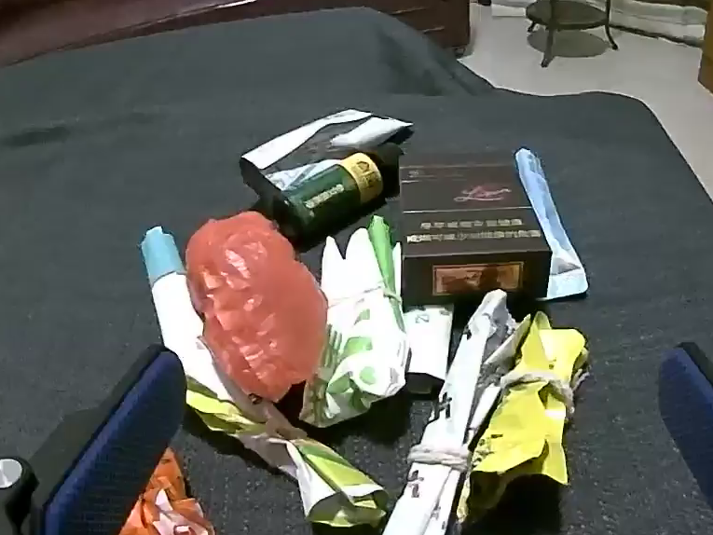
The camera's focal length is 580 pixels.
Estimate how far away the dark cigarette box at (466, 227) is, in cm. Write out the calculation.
Actual size ~ 5.1 cm
Opposite edges: (397, 231), (540, 223)
Apparent size = sqrt((540 - 397)**2 + (231 - 223)**2) = 143 px
Depth = focal length * actual size / apparent size = 580 * 5.1 / 143 = 20.7 cm
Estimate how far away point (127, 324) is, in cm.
20.3
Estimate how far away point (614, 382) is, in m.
0.18
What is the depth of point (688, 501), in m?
0.14
